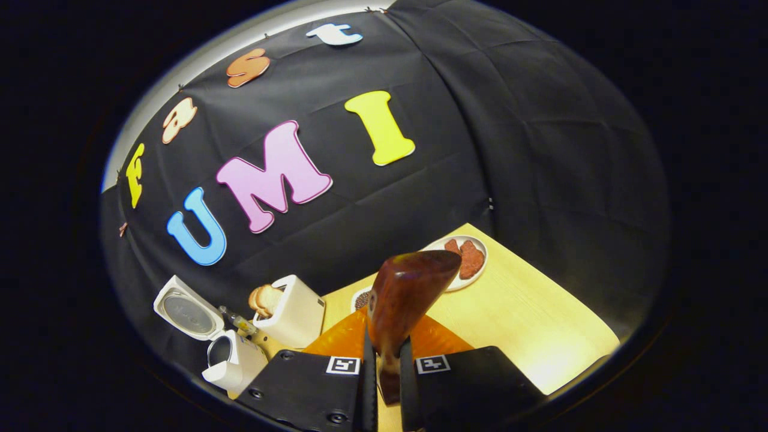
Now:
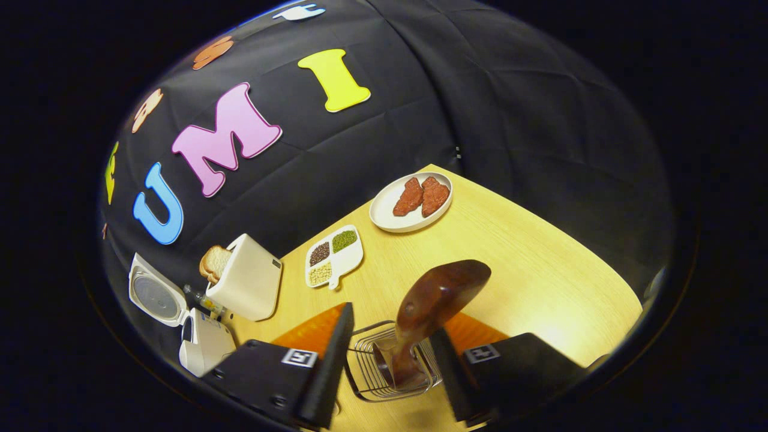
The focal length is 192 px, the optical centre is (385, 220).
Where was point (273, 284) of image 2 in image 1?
[317, 320]
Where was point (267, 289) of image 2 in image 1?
[312, 325]
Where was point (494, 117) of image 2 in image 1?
[526, 172]
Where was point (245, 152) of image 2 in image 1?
[295, 197]
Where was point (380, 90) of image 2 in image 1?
[423, 142]
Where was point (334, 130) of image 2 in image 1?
[380, 183]
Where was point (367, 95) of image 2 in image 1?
[412, 148]
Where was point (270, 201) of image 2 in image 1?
[317, 244]
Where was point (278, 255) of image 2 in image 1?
[321, 295]
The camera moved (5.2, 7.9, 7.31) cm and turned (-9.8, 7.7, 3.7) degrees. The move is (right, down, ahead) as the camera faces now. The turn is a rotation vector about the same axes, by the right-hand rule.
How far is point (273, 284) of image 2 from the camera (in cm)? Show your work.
Match in image 1: (317, 320)
Lens distortion: too large to triangulate
Depth ≈ 41.1 cm
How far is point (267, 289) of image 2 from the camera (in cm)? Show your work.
Match in image 1: (312, 325)
Lens distortion: too large to triangulate
Depth ≈ 37.8 cm
